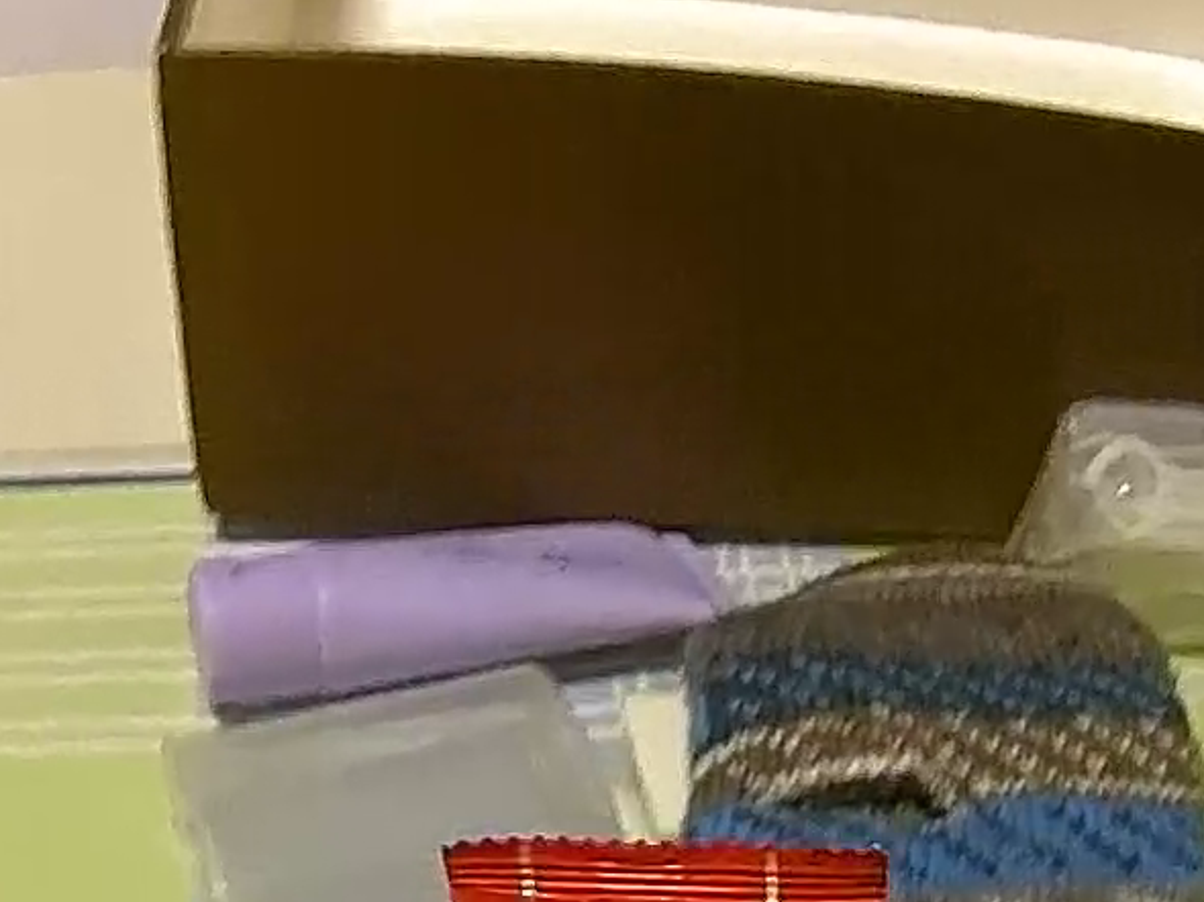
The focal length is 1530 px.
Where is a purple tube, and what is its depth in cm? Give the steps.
Location: (331, 619)
Edge pixels: (194, 632), (713, 580)
Apparent size = √((713 − 194)² + (632 − 580)²) = 522 px
Actual size ≈ 10.7 cm
Distance from the camera = focal length × actual size ÷ apparent size = 1530 × 10.7 ÷ 522 = 31.4 cm
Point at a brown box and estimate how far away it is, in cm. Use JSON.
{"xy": [694, 111], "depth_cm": 24.8}
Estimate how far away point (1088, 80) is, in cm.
49.1
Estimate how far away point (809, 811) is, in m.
0.24
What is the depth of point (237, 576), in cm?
28.9
